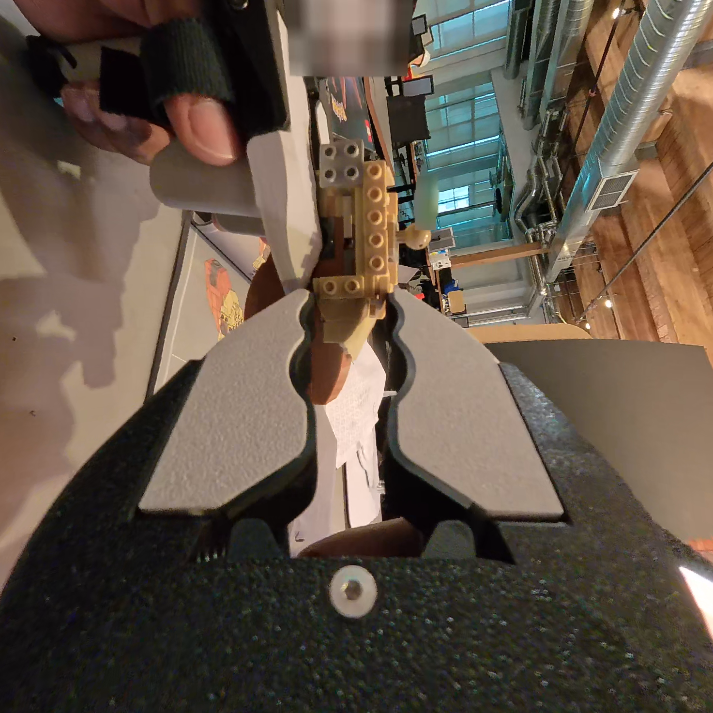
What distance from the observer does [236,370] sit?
91 mm

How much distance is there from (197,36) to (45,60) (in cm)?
9.9

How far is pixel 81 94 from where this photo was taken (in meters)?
0.149

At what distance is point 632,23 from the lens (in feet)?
12.329

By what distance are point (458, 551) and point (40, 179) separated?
0.212 m

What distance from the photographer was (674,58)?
8.600 ft

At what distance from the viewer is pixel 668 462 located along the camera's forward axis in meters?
0.588

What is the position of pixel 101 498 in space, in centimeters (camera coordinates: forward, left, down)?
(6.5, 4.2, 2.3)

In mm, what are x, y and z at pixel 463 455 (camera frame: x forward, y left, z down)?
(75, -20, 18)

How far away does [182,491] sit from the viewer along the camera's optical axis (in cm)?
6.7

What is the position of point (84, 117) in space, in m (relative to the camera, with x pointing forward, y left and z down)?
(0.155, 0.116, -0.102)

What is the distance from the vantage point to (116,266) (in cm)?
19.7

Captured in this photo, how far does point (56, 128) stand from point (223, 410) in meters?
0.185

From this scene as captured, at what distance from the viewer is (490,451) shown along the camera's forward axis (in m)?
0.075

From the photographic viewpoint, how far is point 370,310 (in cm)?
14.4

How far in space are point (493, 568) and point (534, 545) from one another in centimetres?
1.1
